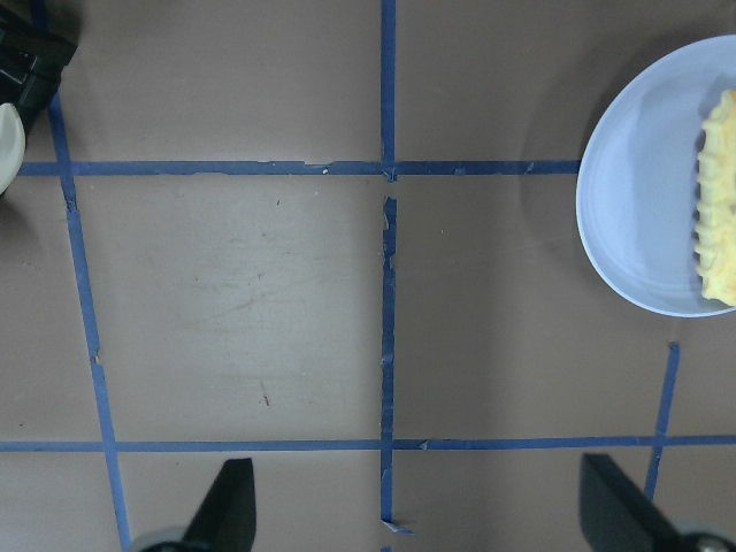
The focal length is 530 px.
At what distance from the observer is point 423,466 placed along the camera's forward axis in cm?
47.8

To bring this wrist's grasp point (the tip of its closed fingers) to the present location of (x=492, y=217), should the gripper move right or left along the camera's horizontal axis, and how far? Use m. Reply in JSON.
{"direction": "right", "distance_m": 0.082}

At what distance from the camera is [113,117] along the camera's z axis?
0.385 m

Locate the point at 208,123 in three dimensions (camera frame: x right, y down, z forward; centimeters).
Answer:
(-11.8, -11.2, 38.8)

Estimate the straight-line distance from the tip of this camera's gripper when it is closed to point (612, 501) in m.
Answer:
0.057

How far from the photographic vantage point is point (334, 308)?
1.419 ft

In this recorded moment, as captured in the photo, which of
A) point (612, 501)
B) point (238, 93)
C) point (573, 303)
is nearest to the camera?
point (612, 501)

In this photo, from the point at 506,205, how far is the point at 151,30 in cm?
28.4

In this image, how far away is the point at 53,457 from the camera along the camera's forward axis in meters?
0.470

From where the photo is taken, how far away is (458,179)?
0.403 m

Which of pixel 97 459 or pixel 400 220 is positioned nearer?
pixel 400 220

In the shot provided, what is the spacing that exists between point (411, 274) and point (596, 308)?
155 millimetres

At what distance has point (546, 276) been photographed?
0.427 m

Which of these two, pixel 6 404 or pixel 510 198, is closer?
pixel 510 198

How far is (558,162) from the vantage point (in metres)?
0.401

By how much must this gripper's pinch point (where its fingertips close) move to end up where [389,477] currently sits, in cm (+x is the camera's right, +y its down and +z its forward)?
(0.4, 12.3, 32.1)

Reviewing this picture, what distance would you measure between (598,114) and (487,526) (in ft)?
1.224

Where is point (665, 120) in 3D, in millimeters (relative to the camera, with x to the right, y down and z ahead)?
(215, -116, 389)

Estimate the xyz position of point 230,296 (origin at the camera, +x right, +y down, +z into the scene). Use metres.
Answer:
(-0.113, 0.014, 0.428)

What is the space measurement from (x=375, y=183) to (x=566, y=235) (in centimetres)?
15.5

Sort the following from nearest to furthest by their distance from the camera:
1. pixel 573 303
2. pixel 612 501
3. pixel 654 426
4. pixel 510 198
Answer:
pixel 612 501
pixel 510 198
pixel 573 303
pixel 654 426

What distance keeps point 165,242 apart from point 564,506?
42.2cm

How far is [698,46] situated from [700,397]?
0.288 m

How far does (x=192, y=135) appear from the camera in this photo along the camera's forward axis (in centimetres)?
39.0

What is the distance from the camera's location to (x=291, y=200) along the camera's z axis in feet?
1.330

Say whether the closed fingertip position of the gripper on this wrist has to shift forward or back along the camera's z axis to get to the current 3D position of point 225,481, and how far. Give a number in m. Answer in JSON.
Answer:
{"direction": "back", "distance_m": 0.030}
